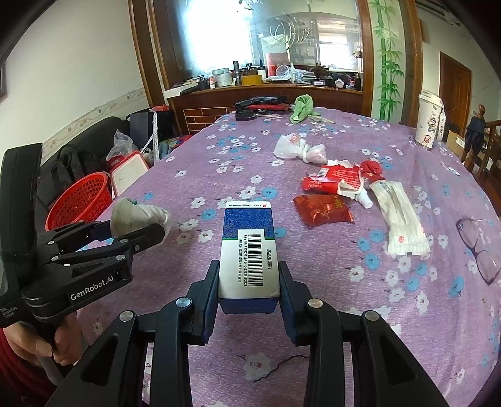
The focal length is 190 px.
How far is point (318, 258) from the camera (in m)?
0.196
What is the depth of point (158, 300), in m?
0.179
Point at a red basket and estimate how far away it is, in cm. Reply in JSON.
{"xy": [86, 199], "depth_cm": 39.4}
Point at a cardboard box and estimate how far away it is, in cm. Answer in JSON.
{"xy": [249, 281], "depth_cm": 10.2}
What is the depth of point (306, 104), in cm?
53.9
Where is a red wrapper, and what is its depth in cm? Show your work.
Pixel: (317, 209)
Edge pixels: (321, 194), (324, 223)
Apparent size = sqrt((324 - 321)^2 + (223 - 194)^2) = 29 px
True size: about 3.5 cm
Depth = focal length * true size / apparent size = 190 * 3.5 / 29 = 22.9 cm
